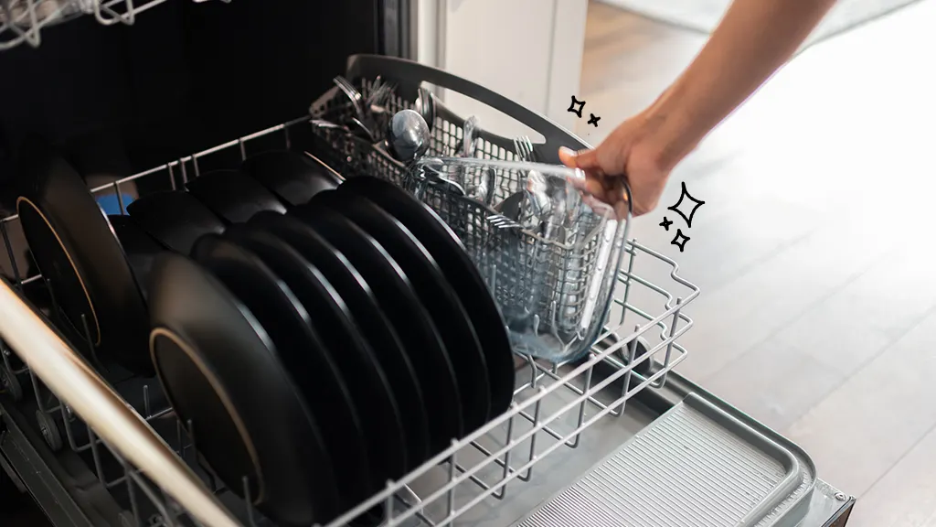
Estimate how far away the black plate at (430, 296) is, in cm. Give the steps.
Opposite edges: (336, 190), (489, 418)
Real span: about 21.1 cm
Span in the image = sqrt((489 - 336)^2 + (418 - 190)^2) = 275 px
Focal length: about 880 px
Distance from the camera = focal length * real span / span in the image = 880 * 21.1 / 275 = 67.5 cm
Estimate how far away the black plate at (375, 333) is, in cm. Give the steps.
Opposite edges: (268, 210), (428, 456)
Real span: about 21.5 cm
Span in the image = sqrt((428 - 268)^2 + (456 - 210)^2) = 293 px
Distance from the camera = focal length * real span / span in the image = 880 * 21.5 / 293 = 64.6 cm
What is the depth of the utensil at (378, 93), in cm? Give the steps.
Opposite edges: (380, 75), (380, 106)
Real span: about 3.4 cm
Span in the image = 106 - 75 = 31 px
Distance from the camera = focal length * real span / span in the image = 880 * 3.4 / 31 = 96.5 cm
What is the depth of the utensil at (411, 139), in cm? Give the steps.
Opposite edges: (407, 109), (407, 164)
Real span: about 5.8 cm
Span in the image = 164 - 109 = 55 px
Distance from the camera = focal length * real span / span in the image = 880 * 5.8 / 55 = 92.8 cm
